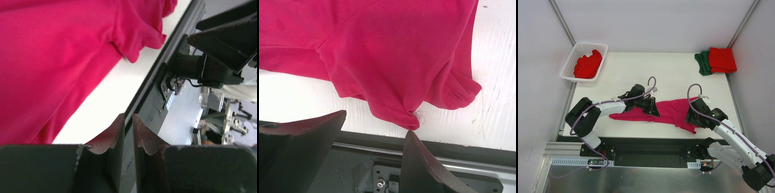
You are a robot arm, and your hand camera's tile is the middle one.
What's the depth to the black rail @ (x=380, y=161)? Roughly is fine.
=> Approx. 28 cm
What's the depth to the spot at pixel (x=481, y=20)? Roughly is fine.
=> Approx. 18 cm
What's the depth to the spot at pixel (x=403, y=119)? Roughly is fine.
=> Approx. 23 cm
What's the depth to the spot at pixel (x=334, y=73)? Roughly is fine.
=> Approx. 22 cm
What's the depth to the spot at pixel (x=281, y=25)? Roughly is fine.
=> Approx. 20 cm
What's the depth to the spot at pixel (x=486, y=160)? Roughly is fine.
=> Approx. 24 cm
